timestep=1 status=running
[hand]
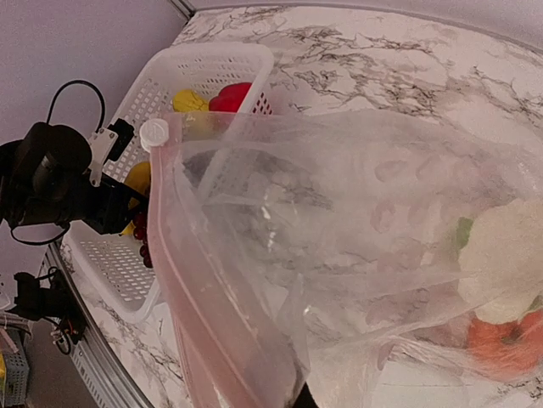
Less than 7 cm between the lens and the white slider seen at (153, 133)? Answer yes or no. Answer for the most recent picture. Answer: no
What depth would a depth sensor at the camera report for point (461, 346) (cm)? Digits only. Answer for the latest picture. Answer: 21.8
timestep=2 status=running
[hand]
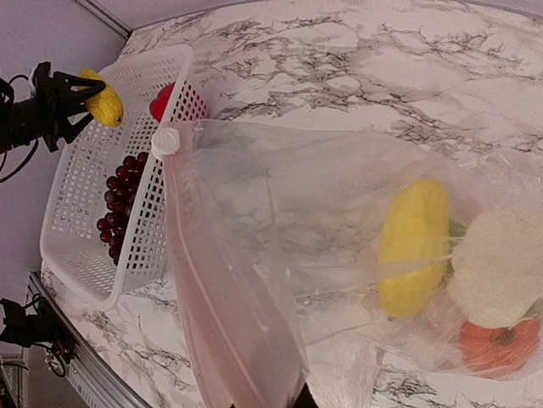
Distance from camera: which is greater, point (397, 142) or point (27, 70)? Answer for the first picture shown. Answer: point (27, 70)
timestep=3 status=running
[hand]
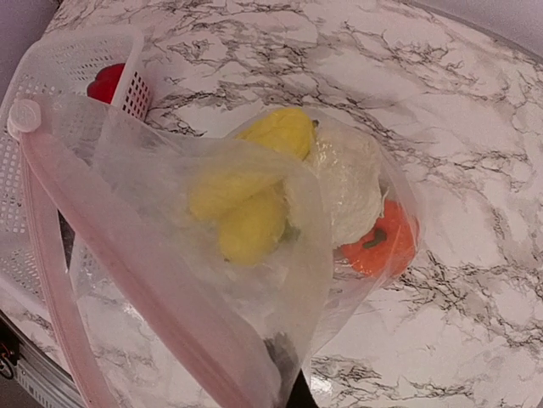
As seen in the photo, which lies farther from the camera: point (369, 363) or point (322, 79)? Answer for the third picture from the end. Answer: point (322, 79)
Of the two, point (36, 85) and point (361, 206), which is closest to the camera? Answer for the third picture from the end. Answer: point (361, 206)
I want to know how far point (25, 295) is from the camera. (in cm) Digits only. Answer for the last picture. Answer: 25.4
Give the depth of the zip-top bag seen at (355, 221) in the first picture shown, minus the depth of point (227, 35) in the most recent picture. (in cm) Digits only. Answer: -6.5
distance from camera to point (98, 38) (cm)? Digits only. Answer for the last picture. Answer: 28.4
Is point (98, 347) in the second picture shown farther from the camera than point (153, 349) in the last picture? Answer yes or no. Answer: yes
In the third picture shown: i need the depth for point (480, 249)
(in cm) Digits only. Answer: 27.7
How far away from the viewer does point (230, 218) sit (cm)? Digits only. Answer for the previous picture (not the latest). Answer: 33.4
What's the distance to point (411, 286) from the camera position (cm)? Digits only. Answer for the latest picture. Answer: 28.8
